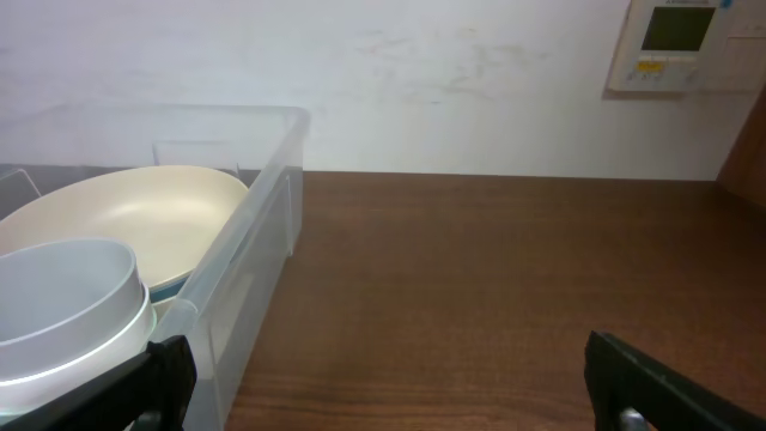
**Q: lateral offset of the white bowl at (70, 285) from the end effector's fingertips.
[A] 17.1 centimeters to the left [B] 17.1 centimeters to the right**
[A]

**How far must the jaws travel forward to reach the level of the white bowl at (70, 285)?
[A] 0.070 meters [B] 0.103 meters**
[B]

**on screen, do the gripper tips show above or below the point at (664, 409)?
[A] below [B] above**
[B]

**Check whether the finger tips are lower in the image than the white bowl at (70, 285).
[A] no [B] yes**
[B]

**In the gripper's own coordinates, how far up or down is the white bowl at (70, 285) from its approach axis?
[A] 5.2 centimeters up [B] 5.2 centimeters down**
[B]

